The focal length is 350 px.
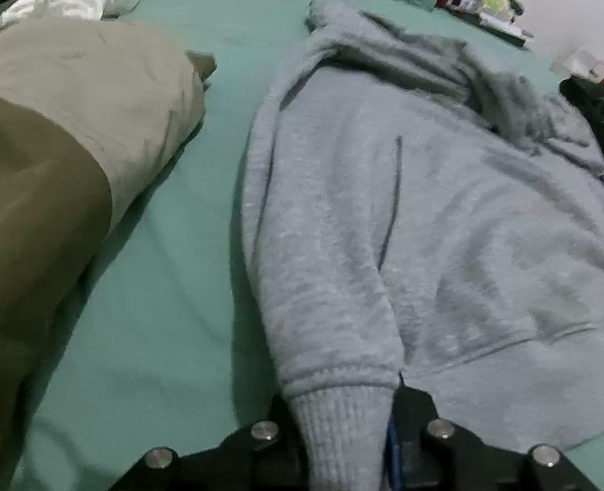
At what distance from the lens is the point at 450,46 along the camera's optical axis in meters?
0.374

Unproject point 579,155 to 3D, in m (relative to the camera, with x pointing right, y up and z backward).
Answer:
(0.387, 0.140, -0.371)

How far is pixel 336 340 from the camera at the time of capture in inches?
3.67

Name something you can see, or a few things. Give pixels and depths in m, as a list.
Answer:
- grey hoodie (464, 238): 0.198 m
- bed (170, 318): 0.146 m

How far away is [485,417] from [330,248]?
0.102m

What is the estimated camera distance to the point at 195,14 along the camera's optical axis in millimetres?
412

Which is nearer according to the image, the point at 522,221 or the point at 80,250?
the point at 80,250

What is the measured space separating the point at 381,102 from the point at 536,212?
16.8 centimetres

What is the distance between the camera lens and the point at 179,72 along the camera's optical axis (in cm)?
19.1

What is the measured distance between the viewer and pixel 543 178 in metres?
0.276

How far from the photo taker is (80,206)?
12.1 centimetres

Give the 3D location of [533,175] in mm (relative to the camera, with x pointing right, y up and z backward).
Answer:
(216, 72, -276)

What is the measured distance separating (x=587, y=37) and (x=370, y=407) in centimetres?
261.9

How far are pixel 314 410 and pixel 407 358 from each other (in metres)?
0.079

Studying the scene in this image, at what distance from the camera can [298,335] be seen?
0.098 m

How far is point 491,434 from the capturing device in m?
0.121

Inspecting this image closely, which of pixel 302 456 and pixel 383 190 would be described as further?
pixel 383 190

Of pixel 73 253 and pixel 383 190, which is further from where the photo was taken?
pixel 383 190
